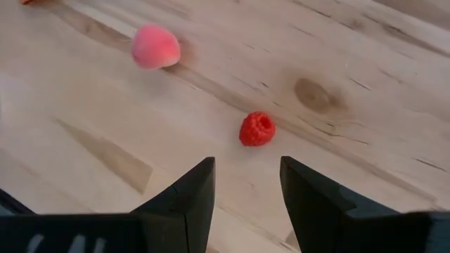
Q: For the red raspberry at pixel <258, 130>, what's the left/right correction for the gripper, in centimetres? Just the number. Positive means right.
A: 0.8
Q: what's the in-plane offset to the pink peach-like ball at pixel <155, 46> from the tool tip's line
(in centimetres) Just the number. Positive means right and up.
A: [-6.1, 5.3]
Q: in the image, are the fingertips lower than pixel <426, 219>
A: no
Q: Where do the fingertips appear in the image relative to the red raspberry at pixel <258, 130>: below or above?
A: below
